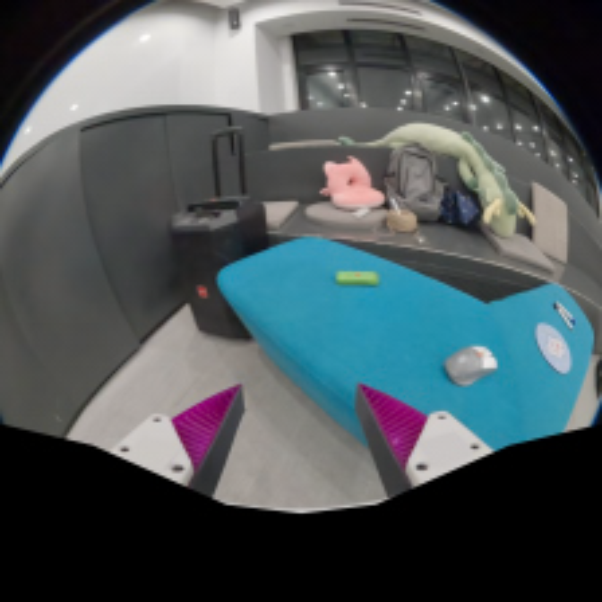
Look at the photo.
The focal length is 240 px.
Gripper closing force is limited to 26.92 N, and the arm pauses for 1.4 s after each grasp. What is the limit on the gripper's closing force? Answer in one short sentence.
The gripper's closing force is limited to 26.92 N.
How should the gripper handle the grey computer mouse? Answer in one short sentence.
Grip it gently by its sides and lift it straight up without pressing the buttons.
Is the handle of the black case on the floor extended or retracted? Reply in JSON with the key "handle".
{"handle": "extended"}
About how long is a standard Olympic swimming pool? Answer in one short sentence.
An Olympic swimming pool is 50 metres long.
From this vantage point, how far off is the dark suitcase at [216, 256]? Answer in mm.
~773 mm
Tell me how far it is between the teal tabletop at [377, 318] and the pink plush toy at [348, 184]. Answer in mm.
~987 mm
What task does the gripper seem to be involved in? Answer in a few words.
Picking up small items from a blue surface.
